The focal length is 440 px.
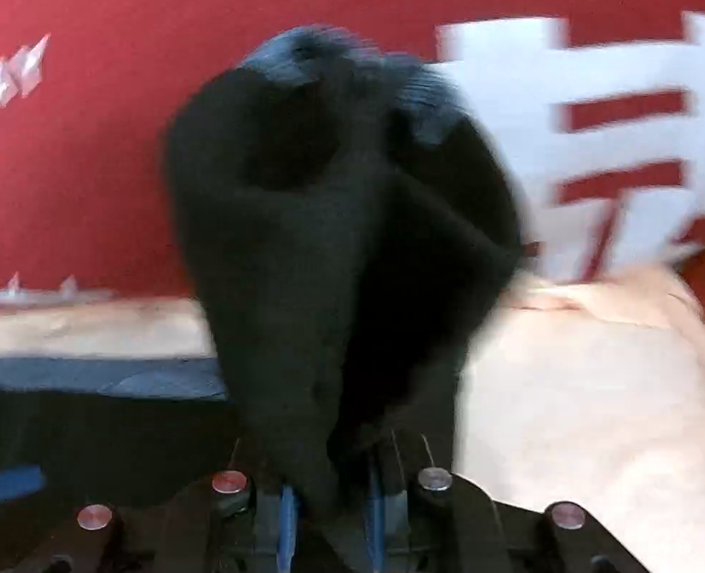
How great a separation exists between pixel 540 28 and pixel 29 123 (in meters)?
0.32

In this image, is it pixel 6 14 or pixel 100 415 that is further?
pixel 100 415

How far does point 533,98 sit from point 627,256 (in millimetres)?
138

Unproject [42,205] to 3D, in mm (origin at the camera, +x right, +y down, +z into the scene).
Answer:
(-223, -58, 262)

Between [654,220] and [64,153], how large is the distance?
1.299 feet

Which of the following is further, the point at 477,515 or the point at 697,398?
the point at 697,398

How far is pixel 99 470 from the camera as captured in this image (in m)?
0.26

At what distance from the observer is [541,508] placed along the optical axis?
220mm

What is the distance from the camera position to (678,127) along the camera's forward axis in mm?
208

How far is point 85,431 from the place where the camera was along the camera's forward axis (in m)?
0.28

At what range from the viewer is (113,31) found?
199mm

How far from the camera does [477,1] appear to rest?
7.28 inches

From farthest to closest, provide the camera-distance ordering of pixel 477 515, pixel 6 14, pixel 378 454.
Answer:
pixel 6 14, pixel 378 454, pixel 477 515

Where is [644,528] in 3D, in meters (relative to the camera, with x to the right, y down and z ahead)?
(0.177, 0.146, 0.196)

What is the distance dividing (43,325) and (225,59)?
325 millimetres

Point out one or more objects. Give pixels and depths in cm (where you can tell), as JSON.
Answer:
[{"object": "cream cloth", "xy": [589, 406], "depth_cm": 25.1}, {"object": "pants", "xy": [338, 226]}]

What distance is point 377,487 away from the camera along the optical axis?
0.08 meters

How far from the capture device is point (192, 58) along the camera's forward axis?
208 mm
